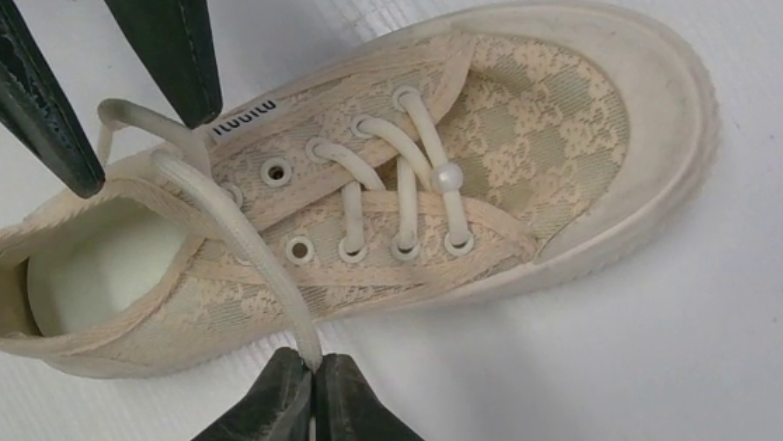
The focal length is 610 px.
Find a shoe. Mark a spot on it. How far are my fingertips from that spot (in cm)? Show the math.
Where the fingertips would meet: at (313, 368), depth ≈ 14.9 cm
Shoe: at (453, 170), depth ≈ 17.3 cm
Ahead = object depth − fingertip depth = 17.3 − 14.9 = 2.4 cm
Right of the fingertips ≈ 4.0 cm
Down from the fingertips ≈ -5.4 cm
Total distance = √(ahead² + right² + down²) = √(2.4² + 4.0² + (-5.4)²) = 7.1 cm
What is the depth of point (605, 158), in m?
0.174
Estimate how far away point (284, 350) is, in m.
0.147
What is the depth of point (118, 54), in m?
0.258
